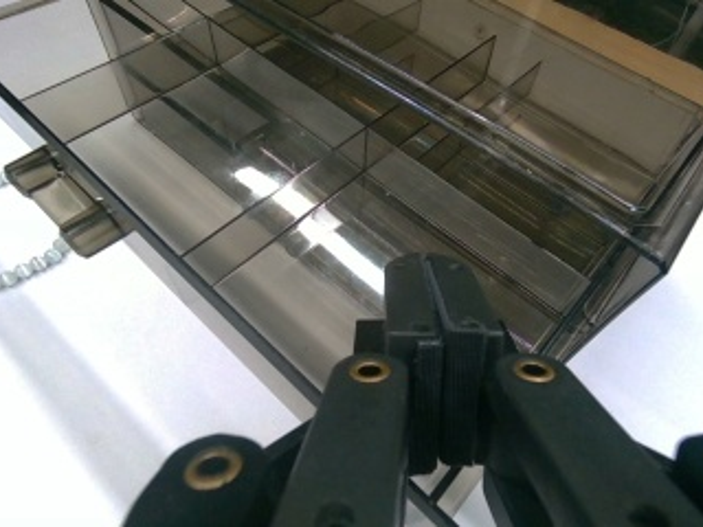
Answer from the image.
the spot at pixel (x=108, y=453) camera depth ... 17 cm
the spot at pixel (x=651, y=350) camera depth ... 20 cm
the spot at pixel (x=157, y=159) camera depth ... 24 cm
